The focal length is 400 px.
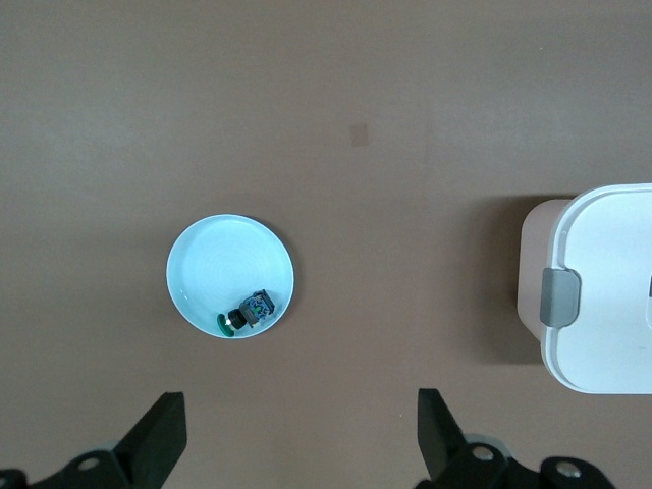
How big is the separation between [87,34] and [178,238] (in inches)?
11.86

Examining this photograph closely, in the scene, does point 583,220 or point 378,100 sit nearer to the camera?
point 583,220

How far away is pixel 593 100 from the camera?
52.6cm

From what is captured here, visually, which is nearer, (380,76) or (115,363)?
(380,76)

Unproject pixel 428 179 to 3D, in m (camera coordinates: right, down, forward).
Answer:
(0.138, -0.096, 0.551)

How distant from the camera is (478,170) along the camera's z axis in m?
0.547

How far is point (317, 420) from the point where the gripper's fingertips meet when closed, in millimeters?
505

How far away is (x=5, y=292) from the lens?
23.60 inches

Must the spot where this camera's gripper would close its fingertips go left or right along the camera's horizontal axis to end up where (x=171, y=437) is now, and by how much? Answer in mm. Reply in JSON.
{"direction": "left", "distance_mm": 45}

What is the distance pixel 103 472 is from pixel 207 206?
1.628ft

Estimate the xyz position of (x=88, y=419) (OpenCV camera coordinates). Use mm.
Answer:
(-392, 277, 635)

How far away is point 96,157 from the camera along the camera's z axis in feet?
1.832

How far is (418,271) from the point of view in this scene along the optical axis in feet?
1.889

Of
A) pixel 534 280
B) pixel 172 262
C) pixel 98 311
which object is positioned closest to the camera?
pixel 534 280

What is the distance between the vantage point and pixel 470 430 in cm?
62.0

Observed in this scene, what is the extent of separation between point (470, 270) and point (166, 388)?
1.647 ft

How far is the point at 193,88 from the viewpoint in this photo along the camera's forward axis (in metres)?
0.538

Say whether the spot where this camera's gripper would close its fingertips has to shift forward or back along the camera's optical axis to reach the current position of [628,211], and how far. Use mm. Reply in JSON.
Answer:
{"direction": "forward", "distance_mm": 241}

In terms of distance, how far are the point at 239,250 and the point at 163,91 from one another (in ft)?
0.795

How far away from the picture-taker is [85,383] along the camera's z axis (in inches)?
24.53

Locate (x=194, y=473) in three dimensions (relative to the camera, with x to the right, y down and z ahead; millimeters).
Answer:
(-224, 371, 647)

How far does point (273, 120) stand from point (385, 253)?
0.798 ft

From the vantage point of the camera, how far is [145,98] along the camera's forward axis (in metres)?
0.542

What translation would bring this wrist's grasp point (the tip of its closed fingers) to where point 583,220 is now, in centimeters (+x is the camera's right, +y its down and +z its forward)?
(27.4, -9.2, 24.3)

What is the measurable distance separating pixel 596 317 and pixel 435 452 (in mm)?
397

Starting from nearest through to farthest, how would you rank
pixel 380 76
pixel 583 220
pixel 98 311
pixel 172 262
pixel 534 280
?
pixel 583 220, pixel 534 280, pixel 380 76, pixel 172 262, pixel 98 311

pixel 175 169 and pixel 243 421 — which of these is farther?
pixel 243 421
